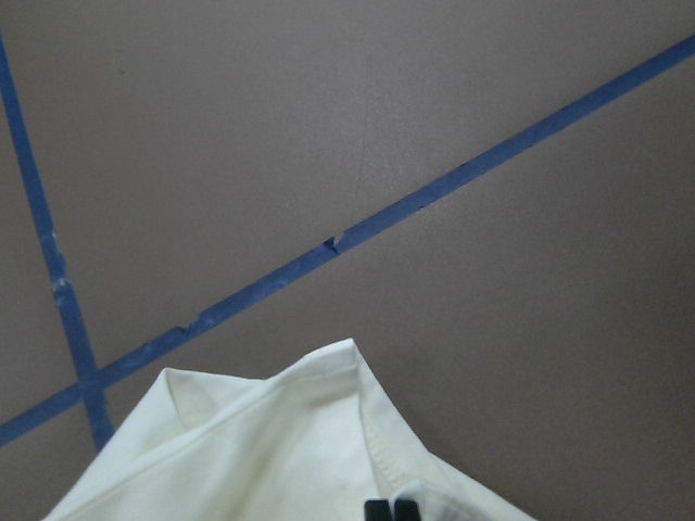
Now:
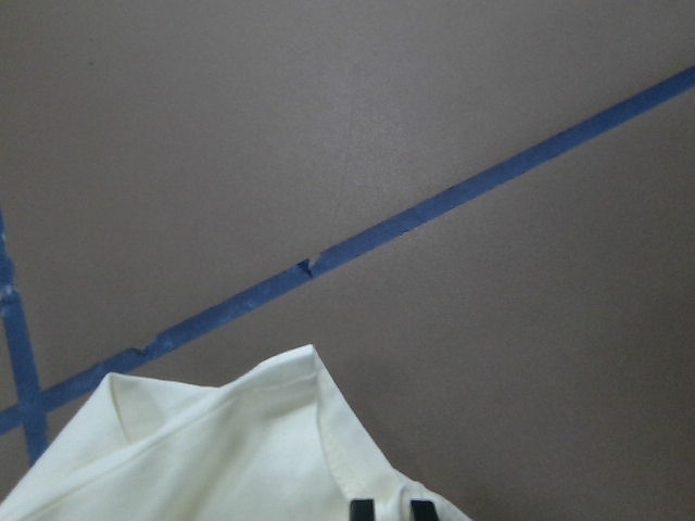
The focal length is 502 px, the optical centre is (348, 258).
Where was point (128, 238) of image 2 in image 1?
[167, 229]
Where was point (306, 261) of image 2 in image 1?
[331, 239]
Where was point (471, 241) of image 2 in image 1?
[484, 213]
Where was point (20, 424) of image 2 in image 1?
[80, 400]
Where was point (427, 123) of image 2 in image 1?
[437, 106]
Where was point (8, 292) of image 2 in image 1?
[61, 284]
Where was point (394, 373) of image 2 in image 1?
[418, 336]
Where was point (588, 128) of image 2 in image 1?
[590, 101]
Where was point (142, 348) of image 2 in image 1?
[186, 327]
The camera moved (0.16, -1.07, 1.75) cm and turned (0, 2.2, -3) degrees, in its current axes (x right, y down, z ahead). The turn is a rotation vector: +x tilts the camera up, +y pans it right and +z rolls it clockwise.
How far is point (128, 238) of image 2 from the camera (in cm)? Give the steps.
In image 1: (167, 229)
Lens distortion: small
With the camera's turn undone = (167, 229) rotated by (0, -2.2, 3) degrees = (147, 218)
Disparity in y = 218 − 238 = -20 px
Pixels from centre = 218 − 258 = -40 px
Depth = (focal length × move down − pixels from centre × move ahead) / disparity = (502 × (-1.07) − (-40) × 1.75) / (-20) = (-537.14 − (-70)) / (-20) = -467.14 / (-20) = 23.4 cm
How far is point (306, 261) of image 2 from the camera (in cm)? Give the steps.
In image 1: (331, 239)
Lens distortion: small
With the camera's turn undone = (331, 239) rotated by (0, -2.2, 3) degrees = (313, 238)
Disparity in y = 238 − 261 = -23 px
Pixels from centre = 238 − 258 = -20 px
Depth = (focal length × move down − pixels from centre × move ahead) / disparity = (502 × (-1.07) − (-20) × 1.75) / (-23) = (-537.14 − (-35)) / (-23) = -502.14 / (-23) = 21.8 cm
